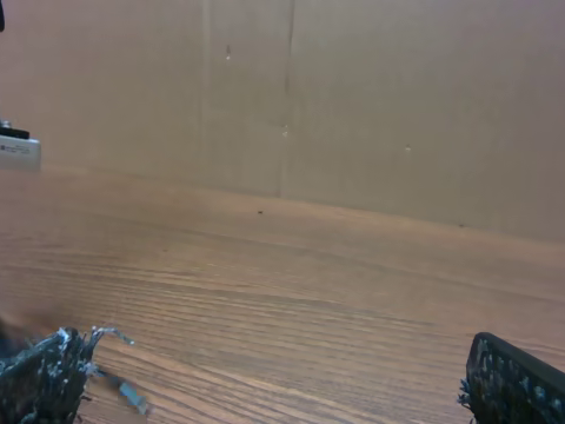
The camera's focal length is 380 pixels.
What is the depth value of point (432, 351)? [millimetres] Reply in plain English.
Answer:
Point (432, 351) appears at a camera distance of 352 mm.
What's the distance from my viewpoint to point (68, 379)? [millimetres] Reply in plain English.
Answer:
The image puts point (68, 379) at a depth of 88 mm.
Which lies at the greater depth: point (316, 345) or point (115, 160)? Reply in plain English.
Answer:
In this photo, of point (316, 345) and point (115, 160), the more distant one is point (115, 160).
Please tell me the depth of point (367, 54) as seen from the camera. [millimetres] Reply in plain English.
Answer:
The range from the camera to point (367, 54) is 544 mm.
Between point (1, 393) and point (427, 305), what's the distance? [millimetres] Reply in plain English.
Answer:
The direct distance between point (1, 393) and point (427, 305) works out to 408 mm.
What's the 3D distance point (316, 345) to point (68, 379)? [millimetres] Reply in plain English.
Answer:
Point (316, 345) and point (68, 379) are 288 mm apart.
Find the distance between point (1, 393) and the camera. [millimetres] Reply in plain English.
Answer:
The image puts point (1, 393) at a depth of 67 mm.
Compute the depth of point (427, 305) in camera coordinates. [millimetres] Reply in plain English.
Answer:
From the lens, point (427, 305) is about 412 mm away.
